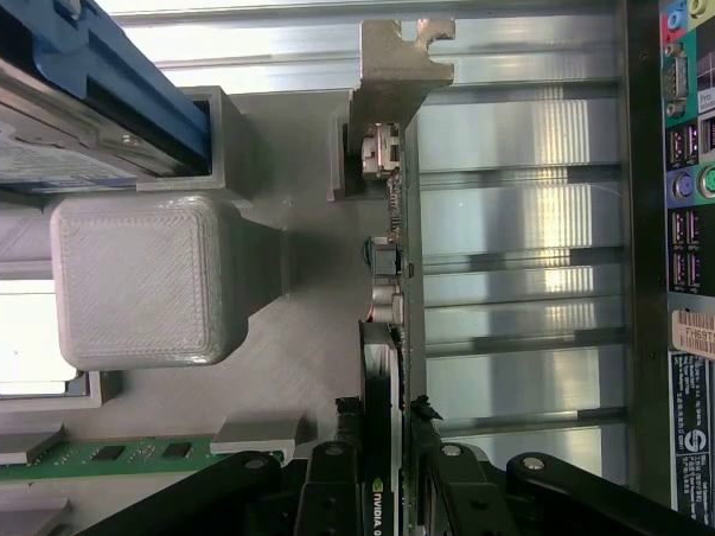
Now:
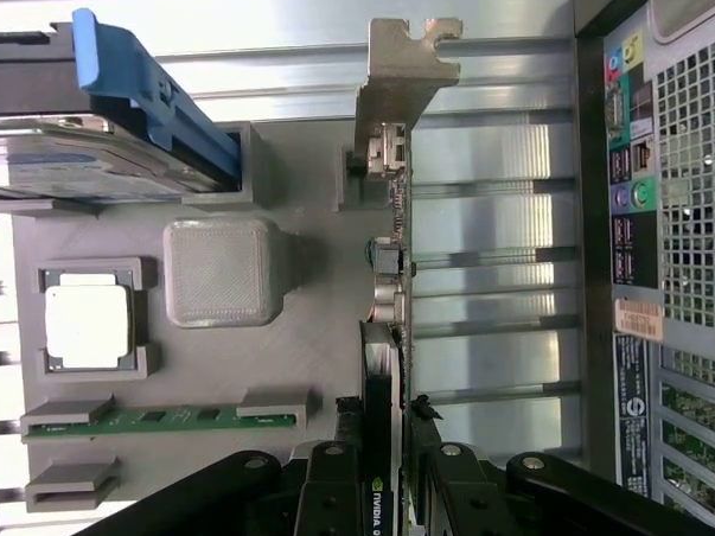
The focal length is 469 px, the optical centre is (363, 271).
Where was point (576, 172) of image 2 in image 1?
[624, 156]
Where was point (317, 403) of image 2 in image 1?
[309, 432]
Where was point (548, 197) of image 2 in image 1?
[587, 187]
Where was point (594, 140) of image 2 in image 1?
[646, 117]
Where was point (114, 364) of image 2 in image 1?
[61, 389]
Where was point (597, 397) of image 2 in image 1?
[647, 429]
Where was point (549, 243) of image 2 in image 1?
[588, 243]
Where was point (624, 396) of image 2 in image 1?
[681, 428]
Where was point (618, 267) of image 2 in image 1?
[677, 271]
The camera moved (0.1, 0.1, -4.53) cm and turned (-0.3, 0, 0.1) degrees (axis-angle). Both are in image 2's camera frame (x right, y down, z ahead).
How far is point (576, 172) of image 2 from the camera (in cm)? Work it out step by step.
Same point in image 1: (624, 156)
Lens distortion: small
Without the rotation = (624, 156) rotated by (0.3, 0, -0.1) degrees = (624, 153)
Shift in x = 624 - 576 = 48 px
Pixels from centre = 624 - 363 = 261 px
Depth = (focal length · move right - pixels from centre · move ahead) / shift = (469 · 0.1 - 261 · (-4.53)) / 48 = (46.9 - (-1182.33)) / 48 = 1229.23 / 48 = 25.6 cm
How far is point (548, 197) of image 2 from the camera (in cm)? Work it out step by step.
Same point in image 1: (587, 187)
Lens distortion: small
Without the rotation = (587, 187) rotated by (0.3, 0, -0.1) degrees = (587, 184)
Shift in x = 587 - 548 = 39 px
Pixels from centre = 587 - 363 = 224 px
Depth = (focal length · move right - pixels from centre · move ahead) / shift = (469 · 0.1 - 224 · (-4.53)) / 39 = (46.9 - (-1014.72)) / 39 = 1061.62 / 39 = 27.2 cm
